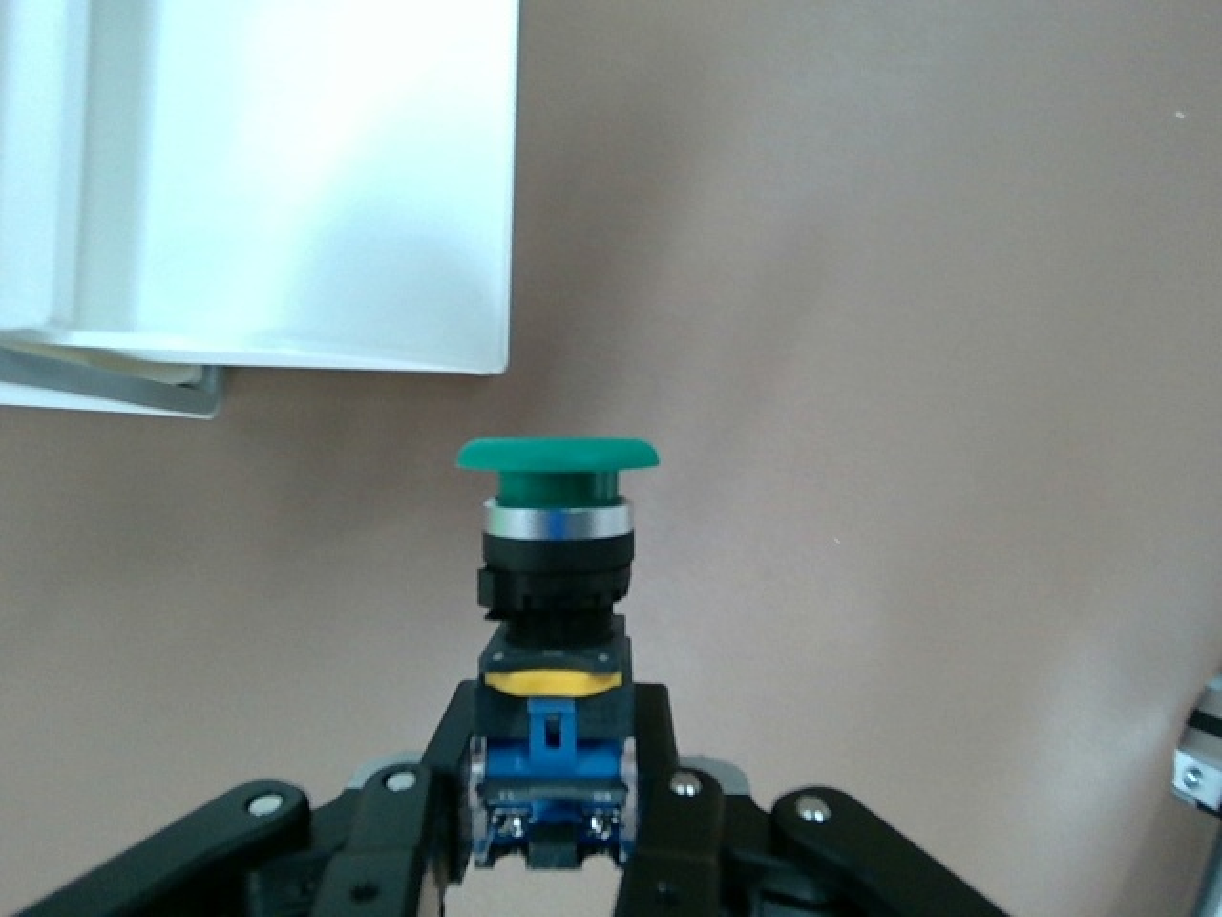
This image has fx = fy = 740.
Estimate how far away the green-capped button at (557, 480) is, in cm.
13.3
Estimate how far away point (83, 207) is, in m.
0.28
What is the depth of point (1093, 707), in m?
0.41
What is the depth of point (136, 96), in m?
0.30
